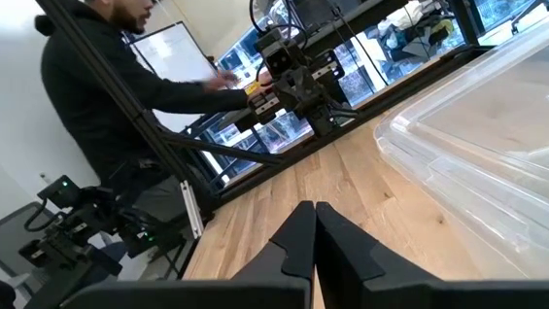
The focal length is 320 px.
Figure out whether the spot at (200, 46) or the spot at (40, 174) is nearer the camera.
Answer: The spot at (40, 174).
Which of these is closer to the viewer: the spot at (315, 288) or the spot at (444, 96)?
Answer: The spot at (444, 96).
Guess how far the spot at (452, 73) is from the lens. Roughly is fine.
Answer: 0.70 m.
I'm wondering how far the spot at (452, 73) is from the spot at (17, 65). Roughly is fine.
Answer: 3.51 m.
